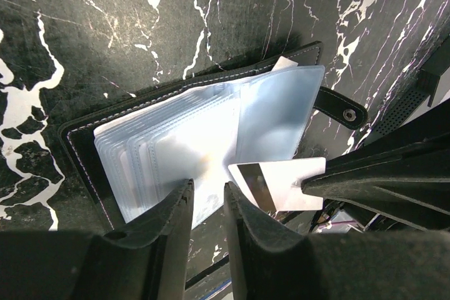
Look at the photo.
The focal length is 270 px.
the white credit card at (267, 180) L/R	Right
